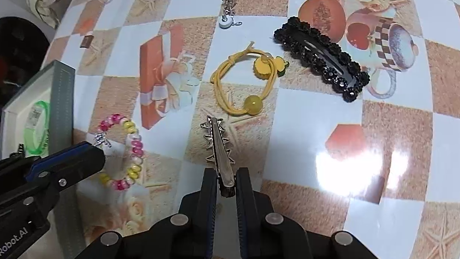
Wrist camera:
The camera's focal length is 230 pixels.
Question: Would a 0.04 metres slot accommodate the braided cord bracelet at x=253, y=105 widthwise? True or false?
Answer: false

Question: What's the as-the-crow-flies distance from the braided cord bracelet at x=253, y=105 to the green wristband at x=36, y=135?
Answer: 0.318 metres

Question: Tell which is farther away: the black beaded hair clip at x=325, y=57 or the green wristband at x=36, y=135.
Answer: the green wristband

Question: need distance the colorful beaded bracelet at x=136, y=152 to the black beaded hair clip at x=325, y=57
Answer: 0.176 metres

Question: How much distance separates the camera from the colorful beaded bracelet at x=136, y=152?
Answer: 0.193 metres

